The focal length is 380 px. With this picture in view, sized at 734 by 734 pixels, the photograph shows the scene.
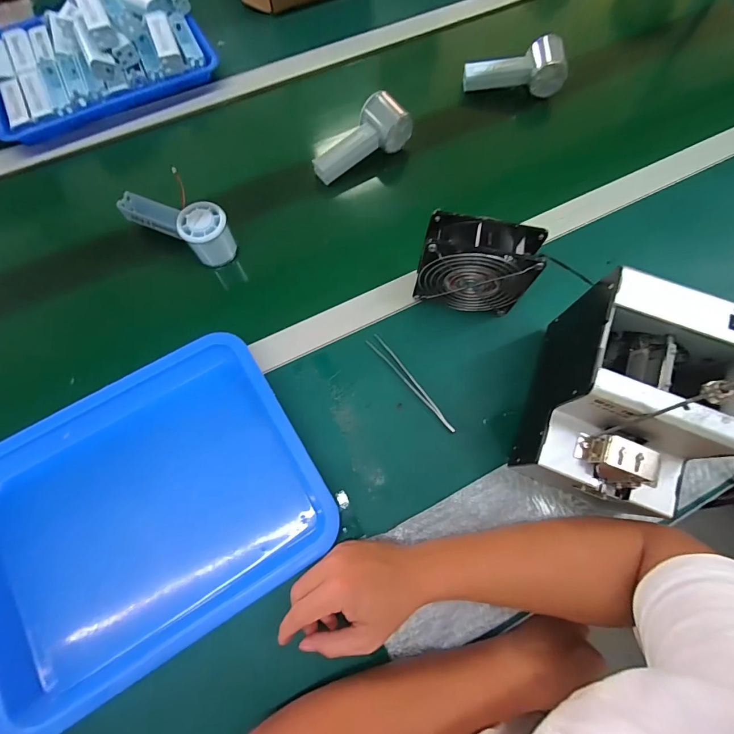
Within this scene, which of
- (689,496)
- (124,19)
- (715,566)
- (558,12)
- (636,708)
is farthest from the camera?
(558,12)

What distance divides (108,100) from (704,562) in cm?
88.4

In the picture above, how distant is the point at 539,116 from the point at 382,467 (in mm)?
649

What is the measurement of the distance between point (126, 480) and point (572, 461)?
1.490 feet

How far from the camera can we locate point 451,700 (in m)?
0.32

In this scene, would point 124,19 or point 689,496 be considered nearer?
point 689,496

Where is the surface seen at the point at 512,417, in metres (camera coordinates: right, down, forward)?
(0.165, 0.058, 0.435)

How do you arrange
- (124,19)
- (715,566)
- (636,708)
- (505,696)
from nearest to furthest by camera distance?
1. (636,708)
2. (715,566)
3. (505,696)
4. (124,19)

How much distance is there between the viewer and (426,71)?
1.15 m

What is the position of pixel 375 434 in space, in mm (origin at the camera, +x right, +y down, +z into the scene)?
(9, 76, 430)

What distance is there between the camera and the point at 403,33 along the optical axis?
0.69 meters

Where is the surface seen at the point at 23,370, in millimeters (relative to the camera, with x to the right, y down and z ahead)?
(-856, 9, 954)

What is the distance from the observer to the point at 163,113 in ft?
2.06

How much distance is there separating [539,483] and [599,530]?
7.0 centimetres

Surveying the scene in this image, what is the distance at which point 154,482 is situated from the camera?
1.393 feet

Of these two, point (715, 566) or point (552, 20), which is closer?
point (715, 566)

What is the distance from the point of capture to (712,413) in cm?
29.1

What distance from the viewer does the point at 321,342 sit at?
46.7 centimetres

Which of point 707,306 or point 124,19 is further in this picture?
point 124,19

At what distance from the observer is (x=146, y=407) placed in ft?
1.39

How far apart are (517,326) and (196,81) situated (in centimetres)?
62.3

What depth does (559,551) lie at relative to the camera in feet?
1.18

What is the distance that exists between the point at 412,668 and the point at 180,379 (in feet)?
1.20
